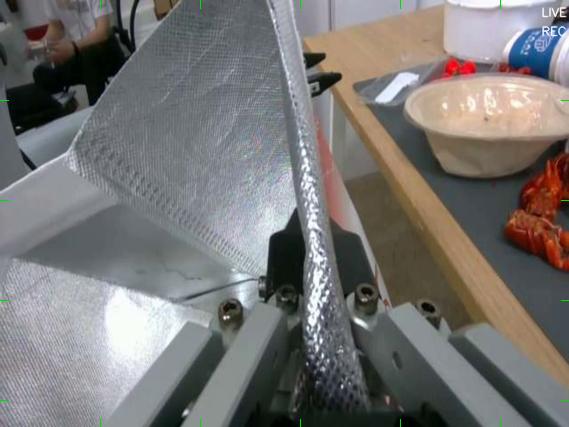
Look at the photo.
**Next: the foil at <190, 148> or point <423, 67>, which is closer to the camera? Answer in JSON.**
{"answer": "foil at <190, 148>"}

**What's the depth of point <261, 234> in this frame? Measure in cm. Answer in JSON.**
{"answer_cm": 20.3}

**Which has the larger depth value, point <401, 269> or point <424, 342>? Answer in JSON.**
{"answer": "point <401, 269>"}

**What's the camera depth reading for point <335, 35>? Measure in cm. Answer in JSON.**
{"answer_cm": 85.6}

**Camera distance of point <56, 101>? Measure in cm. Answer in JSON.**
{"answer_cm": 140.0}

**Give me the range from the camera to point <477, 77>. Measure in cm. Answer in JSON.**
{"answer_cm": 41.3}

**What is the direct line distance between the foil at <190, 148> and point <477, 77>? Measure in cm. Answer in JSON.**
{"answer_cm": 41.9}

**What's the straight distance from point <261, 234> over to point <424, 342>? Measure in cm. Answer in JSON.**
{"answer_cm": 14.1}

